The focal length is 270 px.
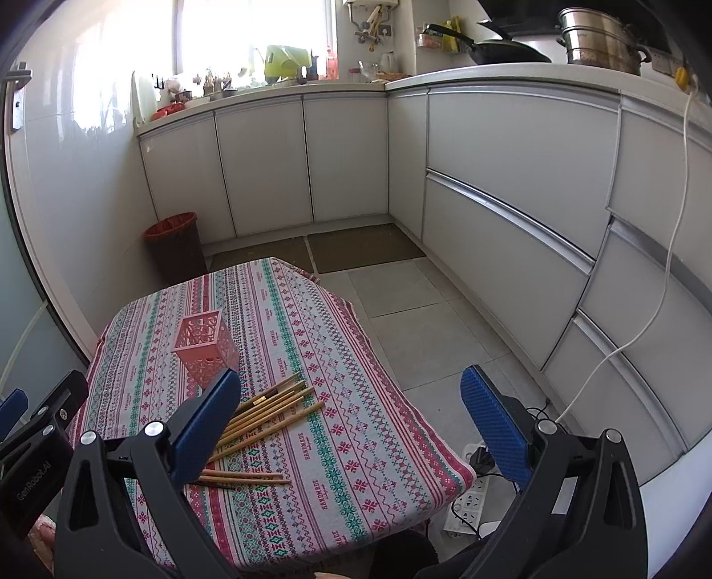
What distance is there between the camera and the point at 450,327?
0.844 meters

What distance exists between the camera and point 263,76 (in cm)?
127.3

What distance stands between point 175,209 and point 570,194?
1.507 meters

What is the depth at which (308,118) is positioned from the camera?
104.7cm

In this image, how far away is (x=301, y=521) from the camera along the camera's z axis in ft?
0.762

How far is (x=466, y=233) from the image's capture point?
2.664 ft

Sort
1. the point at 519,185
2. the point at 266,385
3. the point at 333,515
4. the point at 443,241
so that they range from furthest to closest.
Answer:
1. the point at 443,241
2. the point at 519,185
3. the point at 266,385
4. the point at 333,515

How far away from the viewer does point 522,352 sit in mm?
658

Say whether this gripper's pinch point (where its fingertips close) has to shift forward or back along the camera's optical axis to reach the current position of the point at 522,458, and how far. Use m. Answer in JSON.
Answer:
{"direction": "back", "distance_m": 0.071}

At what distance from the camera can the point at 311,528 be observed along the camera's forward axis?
225mm

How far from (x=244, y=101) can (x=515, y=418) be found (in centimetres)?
132.3

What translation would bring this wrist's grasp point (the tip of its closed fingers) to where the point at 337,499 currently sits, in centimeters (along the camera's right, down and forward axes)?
(-1.8, 20.3, 12.8)

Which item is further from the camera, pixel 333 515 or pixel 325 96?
pixel 325 96

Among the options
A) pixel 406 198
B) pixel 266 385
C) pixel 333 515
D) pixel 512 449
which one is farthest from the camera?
pixel 406 198

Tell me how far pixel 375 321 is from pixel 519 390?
0.498m

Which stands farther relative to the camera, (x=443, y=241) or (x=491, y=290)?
(x=443, y=241)

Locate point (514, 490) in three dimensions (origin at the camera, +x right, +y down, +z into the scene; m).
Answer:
(0.364, 0.439, 0.416)

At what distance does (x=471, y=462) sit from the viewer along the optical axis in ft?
1.464

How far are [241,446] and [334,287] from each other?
779 millimetres

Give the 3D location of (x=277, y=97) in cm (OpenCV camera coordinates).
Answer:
(-32.8, -87.1, 94.9)

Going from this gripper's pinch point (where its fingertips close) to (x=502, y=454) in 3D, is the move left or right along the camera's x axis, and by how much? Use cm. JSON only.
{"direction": "right", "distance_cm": 4.9}

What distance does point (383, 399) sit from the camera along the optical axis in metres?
0.369

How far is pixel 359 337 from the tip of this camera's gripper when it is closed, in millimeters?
358

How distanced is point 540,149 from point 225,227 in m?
1.331

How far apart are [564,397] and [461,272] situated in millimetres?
538

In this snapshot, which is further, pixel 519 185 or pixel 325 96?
pixel 325 96

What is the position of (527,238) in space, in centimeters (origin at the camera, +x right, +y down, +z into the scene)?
(42.2, -13.5, 55.3)
